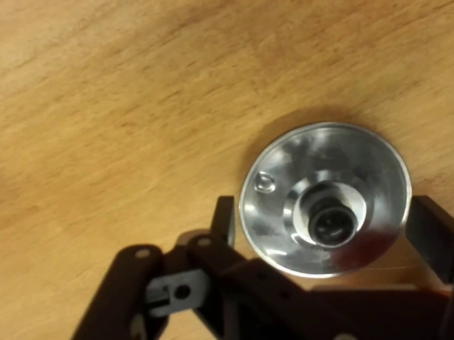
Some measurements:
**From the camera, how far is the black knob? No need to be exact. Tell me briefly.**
168 millimeters from the camera.

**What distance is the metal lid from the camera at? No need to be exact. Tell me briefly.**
Maybe 168 millimeters.

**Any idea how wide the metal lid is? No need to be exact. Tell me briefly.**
88 millimeters or so.

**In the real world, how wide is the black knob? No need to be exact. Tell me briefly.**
23 millimeters, roughly.

